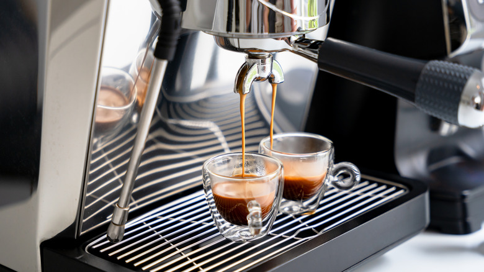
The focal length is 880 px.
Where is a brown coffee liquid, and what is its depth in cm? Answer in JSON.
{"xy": [243, 128], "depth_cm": 71.7}
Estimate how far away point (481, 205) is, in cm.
87.9
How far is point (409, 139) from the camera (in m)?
0.92
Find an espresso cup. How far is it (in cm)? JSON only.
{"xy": [308, 169], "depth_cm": 77.5}
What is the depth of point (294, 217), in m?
0.78
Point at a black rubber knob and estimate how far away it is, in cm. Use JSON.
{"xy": [442, 89], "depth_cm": 59.9}
